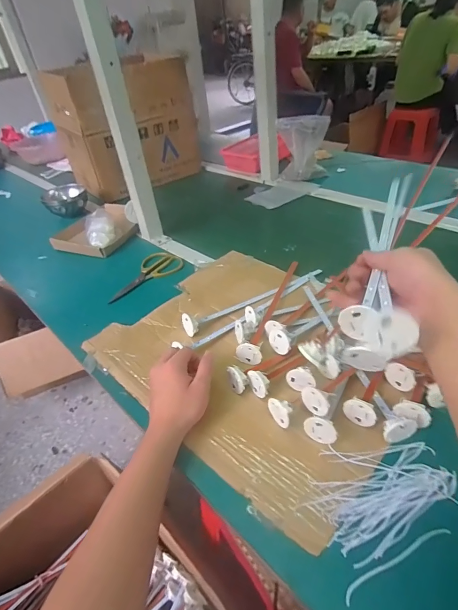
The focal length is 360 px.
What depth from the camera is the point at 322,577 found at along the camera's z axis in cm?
32.8

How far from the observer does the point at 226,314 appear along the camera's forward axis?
24.55 inches

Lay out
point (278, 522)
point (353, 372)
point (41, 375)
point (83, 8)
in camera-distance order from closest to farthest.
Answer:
1. point (278, 522)
2. point (353, 372)
3. point (83, 8)
4. point (41, 375)

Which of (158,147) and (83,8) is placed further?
(158,147)

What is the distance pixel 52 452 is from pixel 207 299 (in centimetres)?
112.2

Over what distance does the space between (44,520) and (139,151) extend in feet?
2.930

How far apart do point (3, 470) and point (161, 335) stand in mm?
1212

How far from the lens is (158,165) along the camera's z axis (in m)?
1.230

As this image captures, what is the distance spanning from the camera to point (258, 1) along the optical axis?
2.877 ft

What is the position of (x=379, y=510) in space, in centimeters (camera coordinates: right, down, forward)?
(15.2, 20.8, 35.7)

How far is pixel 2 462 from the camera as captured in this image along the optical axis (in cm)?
140.3

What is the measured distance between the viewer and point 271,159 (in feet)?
3.595

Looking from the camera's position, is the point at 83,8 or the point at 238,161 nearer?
the point at 83,8

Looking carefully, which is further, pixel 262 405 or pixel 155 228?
pixel 155 228

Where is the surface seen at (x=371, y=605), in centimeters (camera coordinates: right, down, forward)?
(12.6, 26.7, 31.1)

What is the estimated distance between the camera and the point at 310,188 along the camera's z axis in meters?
1.053

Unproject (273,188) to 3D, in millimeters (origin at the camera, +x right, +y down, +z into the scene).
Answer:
(133, -345, 1081)

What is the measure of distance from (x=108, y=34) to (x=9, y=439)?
4.950 ft

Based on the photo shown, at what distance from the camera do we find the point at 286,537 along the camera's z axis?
1.169 ft

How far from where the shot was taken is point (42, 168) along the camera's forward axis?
153.5cm

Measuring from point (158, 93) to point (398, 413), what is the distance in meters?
1.111

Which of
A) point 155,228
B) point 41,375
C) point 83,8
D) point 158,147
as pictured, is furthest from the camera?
point 41,375

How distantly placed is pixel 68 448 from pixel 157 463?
1188mm
